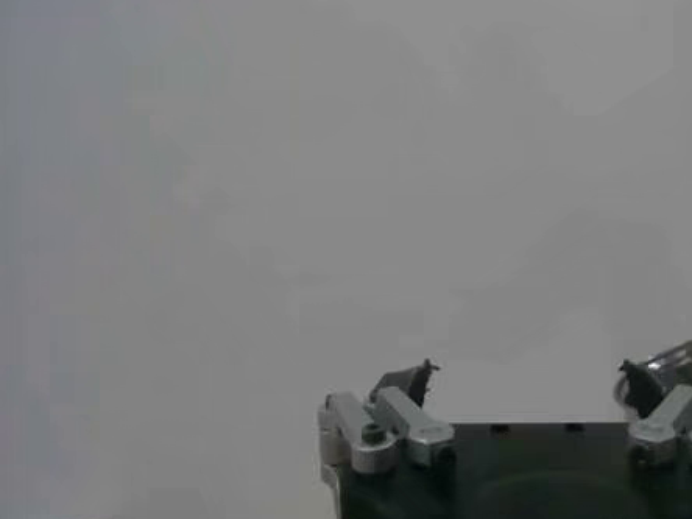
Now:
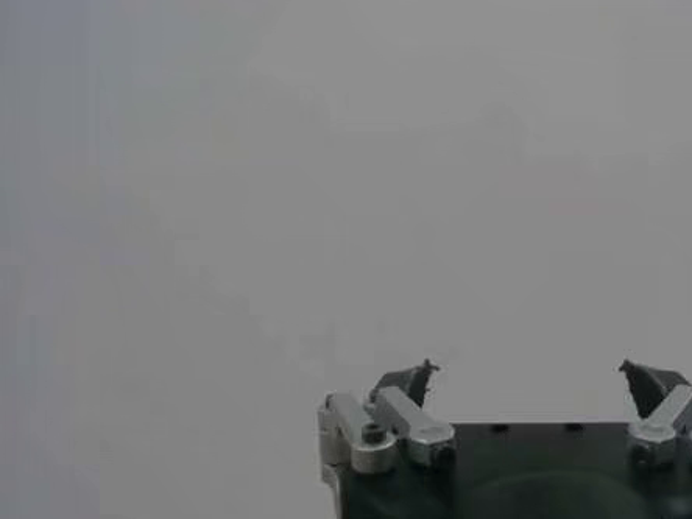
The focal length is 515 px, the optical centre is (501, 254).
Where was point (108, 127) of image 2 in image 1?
[108, 65]
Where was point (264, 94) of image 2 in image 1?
[265, 31]
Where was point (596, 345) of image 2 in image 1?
[600, 280]
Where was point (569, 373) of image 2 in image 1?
[575, 308]
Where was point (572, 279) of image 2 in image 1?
[577, 216]
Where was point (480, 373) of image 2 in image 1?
[488, 308]
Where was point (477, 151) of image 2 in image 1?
[482, 89]
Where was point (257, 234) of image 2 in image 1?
[265, 174]
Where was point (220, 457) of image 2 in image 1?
[238, 391]
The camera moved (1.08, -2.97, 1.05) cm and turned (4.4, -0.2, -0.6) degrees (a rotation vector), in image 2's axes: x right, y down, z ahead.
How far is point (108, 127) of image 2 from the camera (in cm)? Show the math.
In image 1: (108, 65)
Lens distortion: small
Without the rotation = (108, 65) rotated by (-4.4, 0.2, 0.6) degrees = (122, 105)
Disparity in y = 105 − 127 = -22 px
Pixels from centre = 105 − 254 = -149 px
Depth = (focal length × move down − pixels from centre × move ahead) / disparity = (515 × (-2.97) − (-149) × 1.05) / (-22) = (-1529.55 − (-156.45)) / (-22) = -1373.1 / (-22) = 62.4 cm
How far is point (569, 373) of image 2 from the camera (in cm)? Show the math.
In image 1: (575, 308)
Lens distortion: small
Without the rotation = (575, 308) rotated by (-4.4, 0.2, 0.6) degrees = (577, 349)
Disparity in y = 349 − 373 = -24 px
Pixels from centre = 349 − 254 = 95 px
Depth = (focal length × move down − pixels from centre × move ahead) / disparity = (515 × (-2.97) − 95 × 1.05) / (-24) = (-1529.55 − 99.75) / (-24) = -1629.3 / (-24) = 67.9 cm
